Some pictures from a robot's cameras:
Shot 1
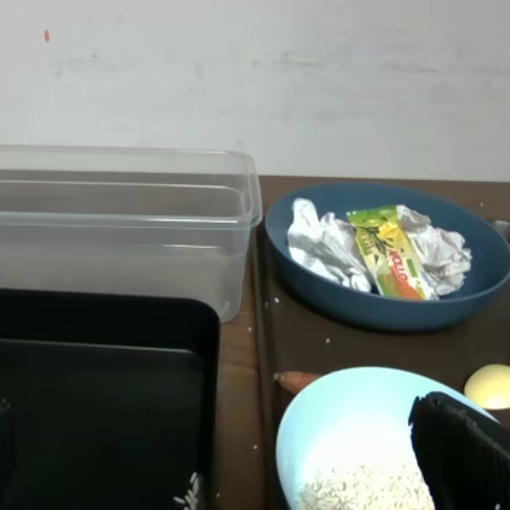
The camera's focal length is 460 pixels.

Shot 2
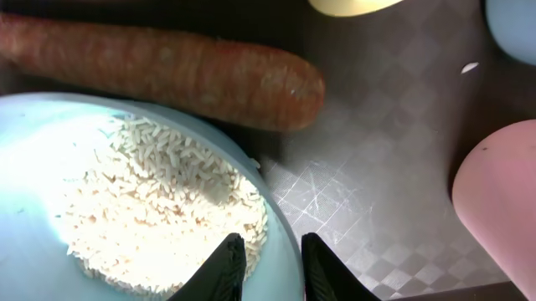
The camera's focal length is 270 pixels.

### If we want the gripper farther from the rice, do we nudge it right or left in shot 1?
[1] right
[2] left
2

